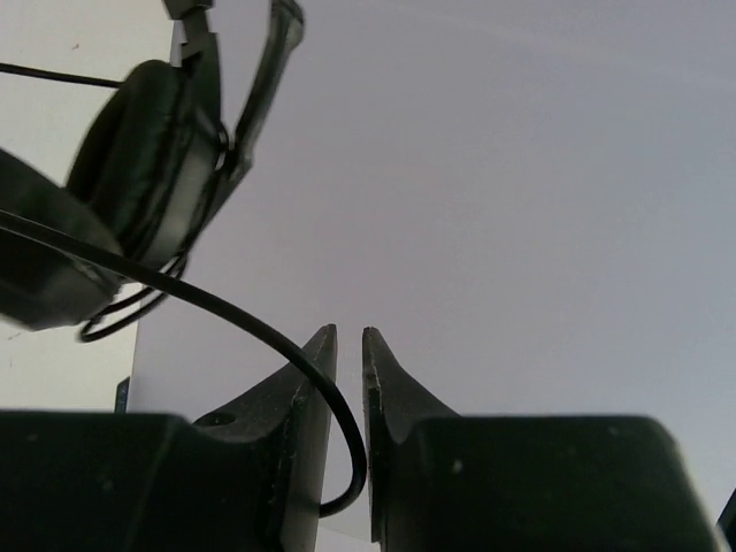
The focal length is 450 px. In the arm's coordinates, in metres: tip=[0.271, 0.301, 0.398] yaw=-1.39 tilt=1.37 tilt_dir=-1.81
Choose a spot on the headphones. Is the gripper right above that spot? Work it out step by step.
Headphones: pixel (156, 167)
Spot straight below the gripper: (78, 269)
Error right in the picture ≈ 0.045 m
Error up in the picture ≈ -0.003 m
Picture right, in the arm's axes = (cos(yaw), sin(yaw)) = (cos(-1.39), sin(-1.39)) = (0.180, -0.984)
Picture up, in the arm's axes = (-sin(yaw), cos(yaw)) = (0.984, 0.180)
Move = error right × picture right + error up × picture up = 0.045 × (0.180, -0.984) + (-0.003) × (0.984, 0.180) = (0.005, -0.045) m
Target = tip + move = (0.271, 0.301) + (0.005, -0.045) = (0.276, 0.256) m
Distance to move = √(0.005² + (-0.045)²) = 0.045 m
Lined up (within 0.02 m)? 0.045 ≥ 0.02, so no
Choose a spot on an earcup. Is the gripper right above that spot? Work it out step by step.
Earcup: pixel (123, 173)
Spot straight below the gripper: (78, 269)
Error right in the picture ≈ 0.038 m
Error up in the picture ≈ -0.001 m
Picture right, in the arm's axes = (cos(yaw), sin(yaw)) = (cos(-1.39), sin(-1.39)) = (0.180, -0.984)
Picture up, in the arm's axes = (-sin(yaw), cos(yaw)) = (0.984, 0.180)
Move = error right × picture right + error up × picture up = 0.038 × (0.180, -0.984) + (-0.001) × (0.984, 0.180) = (0.006, -0.038) m
Target = tip + move = (0.271, 0.301) + (0.006, -0.038) = (0.277, 0.263) m
Distance to move = √(0.006² + (-0.038)²) = 0.038 m
Lined up (within 0.02 m)? 0.038 ≥ 0.02, so no
